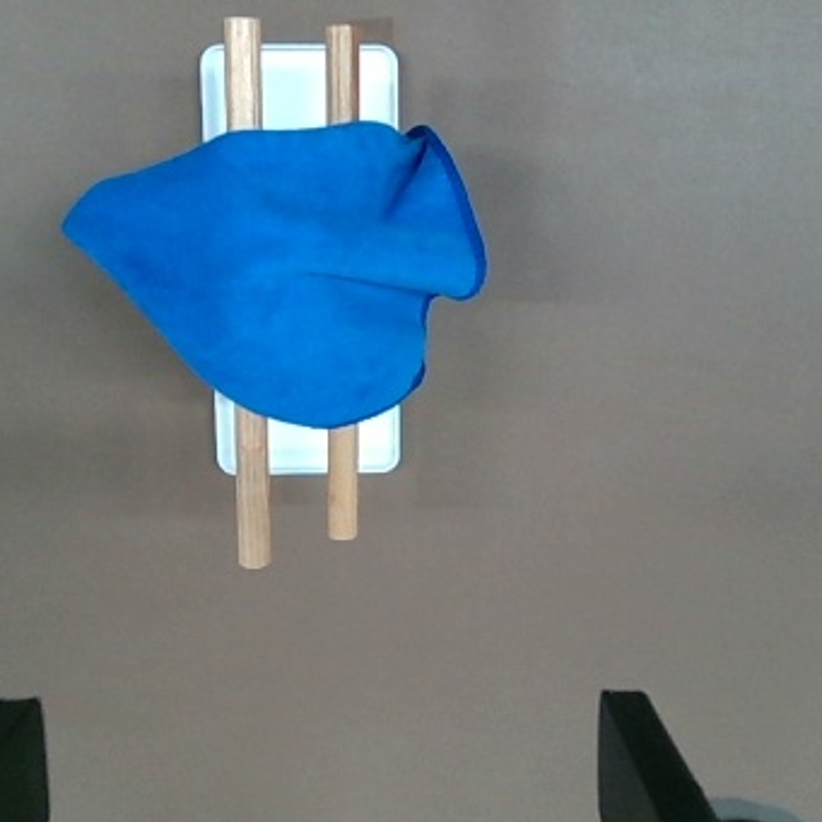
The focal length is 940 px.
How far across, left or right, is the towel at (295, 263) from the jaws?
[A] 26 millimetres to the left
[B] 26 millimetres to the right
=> A
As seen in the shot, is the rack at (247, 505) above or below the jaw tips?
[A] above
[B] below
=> A
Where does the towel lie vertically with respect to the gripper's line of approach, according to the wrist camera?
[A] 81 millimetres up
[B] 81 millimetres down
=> A
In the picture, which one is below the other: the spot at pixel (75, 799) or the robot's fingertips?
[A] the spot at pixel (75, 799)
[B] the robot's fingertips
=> A
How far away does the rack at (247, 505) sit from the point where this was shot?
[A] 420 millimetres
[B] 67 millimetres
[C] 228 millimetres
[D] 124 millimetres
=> A
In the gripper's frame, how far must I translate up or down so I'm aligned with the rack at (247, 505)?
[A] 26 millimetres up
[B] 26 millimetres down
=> B
